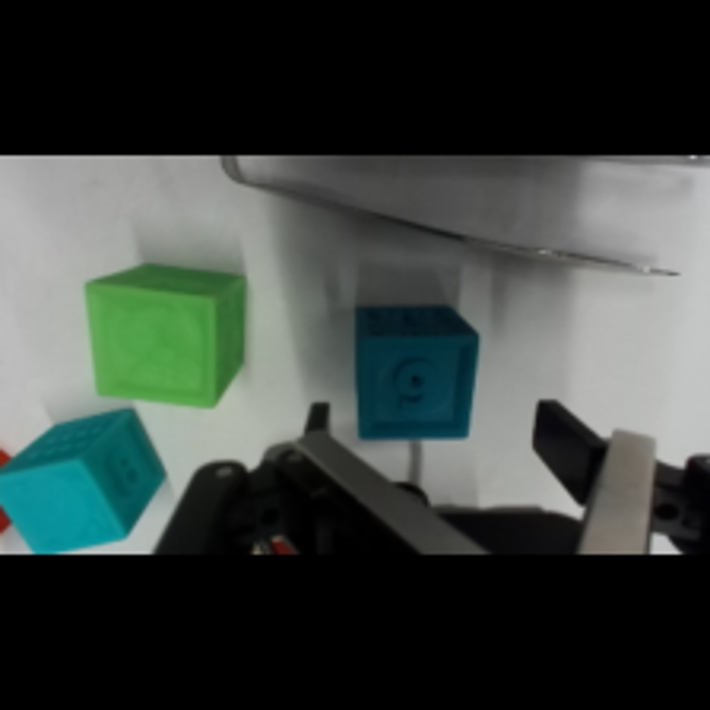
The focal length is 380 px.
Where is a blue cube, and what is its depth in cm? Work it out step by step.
Position in the image: (416, 369)
Endpoints: (359, 374), (473, 374)
Span in pixels = 473 - 359 = 114 px
Physical span ~ 5.3 cm
Depth = focal length * physical span / span in pixels = 380 * 5.3 / 114 = 17.7 cm
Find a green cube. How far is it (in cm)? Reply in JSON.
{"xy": [160, 334], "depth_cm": 17.2}
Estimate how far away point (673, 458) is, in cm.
25.5
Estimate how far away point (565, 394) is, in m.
0.24
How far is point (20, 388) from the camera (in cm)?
23.3
